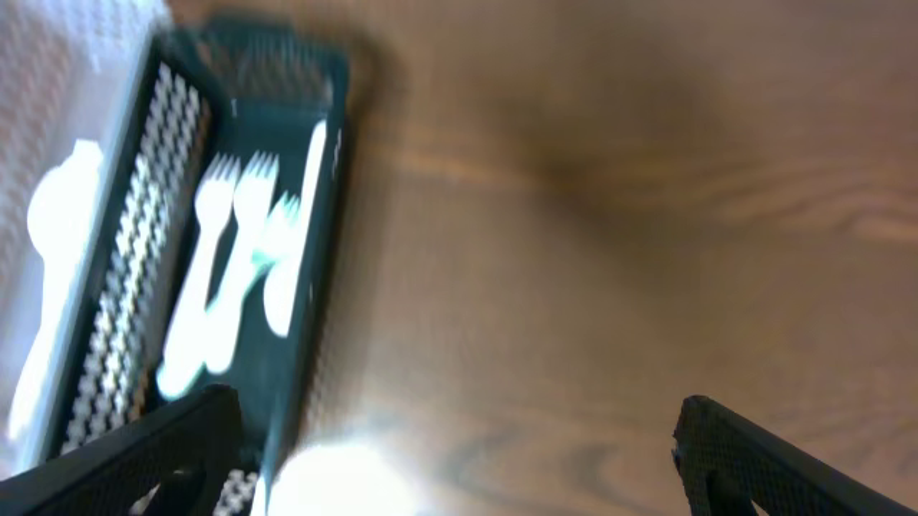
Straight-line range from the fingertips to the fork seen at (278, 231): 11.3 in.
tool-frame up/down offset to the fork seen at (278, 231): 2.2 in down.
